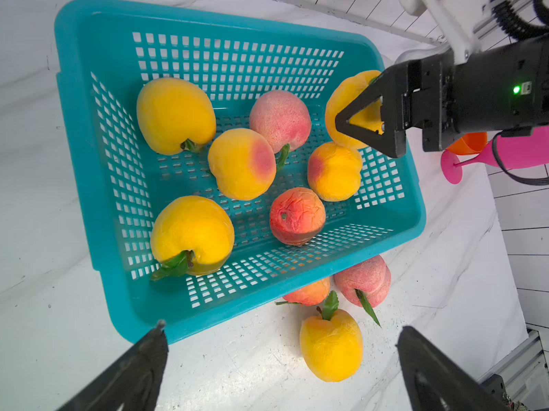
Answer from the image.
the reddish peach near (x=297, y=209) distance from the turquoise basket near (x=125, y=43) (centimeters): 22
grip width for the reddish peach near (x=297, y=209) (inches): 3
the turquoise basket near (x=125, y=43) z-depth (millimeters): 212
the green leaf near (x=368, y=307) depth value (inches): 12
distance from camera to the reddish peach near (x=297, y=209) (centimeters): 27
